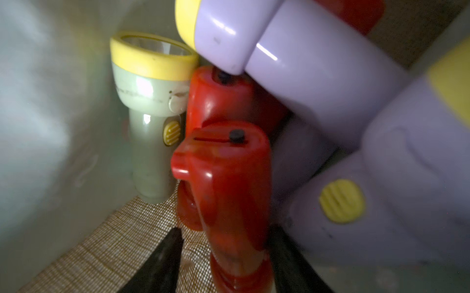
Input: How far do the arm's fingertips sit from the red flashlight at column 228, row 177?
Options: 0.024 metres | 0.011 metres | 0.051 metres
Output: 0.051 metres
